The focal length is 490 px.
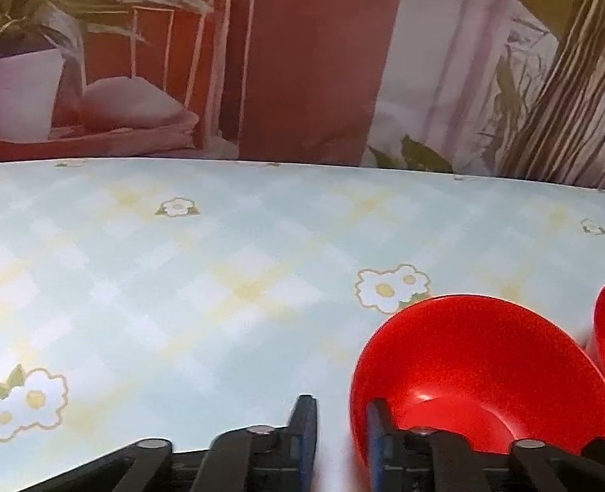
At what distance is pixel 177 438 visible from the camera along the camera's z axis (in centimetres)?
18.8

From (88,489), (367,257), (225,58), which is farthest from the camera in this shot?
(225,58)

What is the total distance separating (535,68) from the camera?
14.13 inches

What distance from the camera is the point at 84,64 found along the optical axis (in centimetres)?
33.8

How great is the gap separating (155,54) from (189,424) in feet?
0.891

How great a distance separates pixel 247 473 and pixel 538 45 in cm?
38.7

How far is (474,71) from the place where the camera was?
1.209 ft

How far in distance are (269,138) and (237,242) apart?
0.164 metres

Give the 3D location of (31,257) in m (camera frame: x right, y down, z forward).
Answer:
(-0.152, 0.004, 0.250)

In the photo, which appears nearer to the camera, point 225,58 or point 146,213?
point 146,213

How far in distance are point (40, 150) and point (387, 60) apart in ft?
0.961

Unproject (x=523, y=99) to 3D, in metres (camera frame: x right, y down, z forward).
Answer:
(0.185, -0.128, 0.381)

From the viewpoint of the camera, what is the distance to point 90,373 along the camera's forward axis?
20.4cm

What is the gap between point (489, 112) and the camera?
396mm

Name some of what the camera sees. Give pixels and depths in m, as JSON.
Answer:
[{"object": "bench", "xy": [152, 274], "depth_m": 0.251}]

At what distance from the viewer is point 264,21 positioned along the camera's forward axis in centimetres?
33.5

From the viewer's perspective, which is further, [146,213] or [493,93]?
[493,93]

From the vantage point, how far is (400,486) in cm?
9.3
